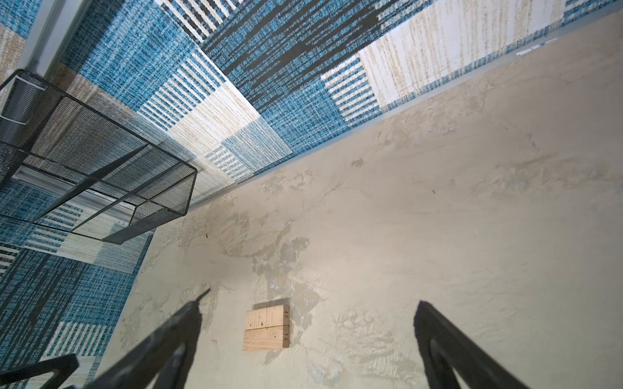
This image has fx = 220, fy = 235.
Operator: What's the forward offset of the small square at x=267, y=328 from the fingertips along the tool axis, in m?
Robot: 0.137
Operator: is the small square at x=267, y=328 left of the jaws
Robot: yes
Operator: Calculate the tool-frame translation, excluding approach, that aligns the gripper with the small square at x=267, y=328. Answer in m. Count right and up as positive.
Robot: -0.056, -0.218
